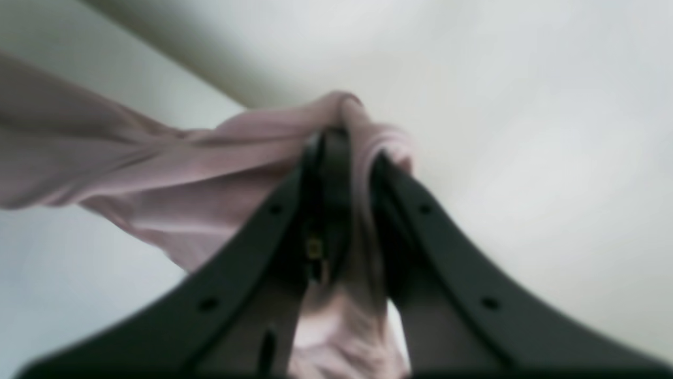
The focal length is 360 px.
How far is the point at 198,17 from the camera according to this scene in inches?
22.75

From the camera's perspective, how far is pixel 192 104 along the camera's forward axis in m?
0.59

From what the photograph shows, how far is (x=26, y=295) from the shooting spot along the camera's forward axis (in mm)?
439

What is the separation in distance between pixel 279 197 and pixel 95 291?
1.585 ft

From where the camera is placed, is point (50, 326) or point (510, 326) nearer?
point (510, 326)

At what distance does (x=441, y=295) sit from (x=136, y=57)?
26.61 inches

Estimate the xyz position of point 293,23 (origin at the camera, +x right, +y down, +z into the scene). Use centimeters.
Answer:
(-6.3, -24.5, 52.3)

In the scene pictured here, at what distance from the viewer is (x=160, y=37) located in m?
0.64

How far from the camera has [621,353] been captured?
1.90 inches

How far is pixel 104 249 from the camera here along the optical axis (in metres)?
0.48

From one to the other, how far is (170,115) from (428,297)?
0.59 m

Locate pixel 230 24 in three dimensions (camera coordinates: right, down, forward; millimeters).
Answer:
(-168, -262, 566)

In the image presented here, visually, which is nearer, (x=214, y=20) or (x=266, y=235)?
(x=266, y=235)

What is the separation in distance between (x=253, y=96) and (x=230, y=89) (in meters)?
0.05

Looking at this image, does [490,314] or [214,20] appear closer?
[490,314]

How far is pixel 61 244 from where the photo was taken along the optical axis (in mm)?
467

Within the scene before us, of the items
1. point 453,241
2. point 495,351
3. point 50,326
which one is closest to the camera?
point 495,351

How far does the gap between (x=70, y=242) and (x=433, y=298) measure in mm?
540

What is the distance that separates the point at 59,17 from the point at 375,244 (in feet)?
2.35

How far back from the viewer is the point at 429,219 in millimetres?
81

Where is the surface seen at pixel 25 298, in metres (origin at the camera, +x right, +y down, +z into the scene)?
(-0.365, 0.128, 0.437)

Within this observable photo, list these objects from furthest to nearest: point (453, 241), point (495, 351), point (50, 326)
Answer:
point (50, 326), point (453, 241), point (495, 351)

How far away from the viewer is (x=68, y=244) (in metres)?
0.47
